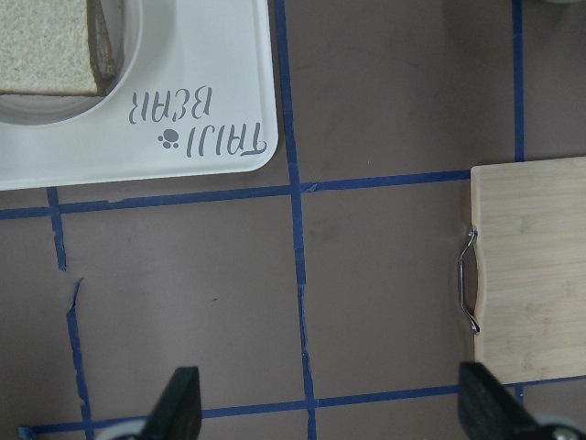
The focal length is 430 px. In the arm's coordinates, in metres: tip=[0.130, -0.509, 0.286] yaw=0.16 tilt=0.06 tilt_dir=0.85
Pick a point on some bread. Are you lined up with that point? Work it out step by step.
Bread: pixel (56, 49)
Going straight down, the gripper lands at: (295, 254)
Offset right in the picture ≈ -0.208 m
Offset up in the picture ≈ 0.197 m
Picture right, in the arm's axes = (cos(yaw), sin(yaw)) = (cos(0.16), sin(0.16)) = (0.987, 0.159)
Picture up, in the arm's axes = (-sin(yaw), cos(yaw)) = (-0.159, 0.987)
Move = offset right × picture right + offset up × picture up = -0.208 × (0.987, 0.159) + 0.197 × (-0.159, 0.987) = (-0.237, 0.161) m
Target = tip + move = (0.130, -0.509) + (-0.237, 0.161) = (-0.107, -0.348) m
Distance to move = √((-0.237)² + 0.161²) = 0.287 m
Lined up (within 0.02 m)? 0.287 ≥ 0.02, so no
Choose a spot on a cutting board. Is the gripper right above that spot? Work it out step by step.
Cutting board: pixel (529, 203)
Going straight down, the gripper lands at: (295, 254)
Offset right in the picture ≈ 0.242 m
Offset up in the picture ≈ 0.047 m
Picture right, in the arm's axes = (cos(yaw), sin(yaw)) = (cos(0.16), sin(0.16)) = (0.987, 0.159)
Picture up, in the arm's axes = (-sin(yaw), cos(yaw)) = (-0.159, 0.987)
Move = offset right × picture right + offset up × picture up = 0.242 × (0.987, 0.159) + 0.047 × (-0.159, 0.987) = (0.231, 0.085) m
Target = tip + move = (0.130, -0.509) + (0.231, 0.085) = (0.361, -0.424) m
Distance to move = √(0.231² + 0.085²) = 0.246 m
Lined up (within 0.02 m)? 0.246 ≥ 0.02, so no
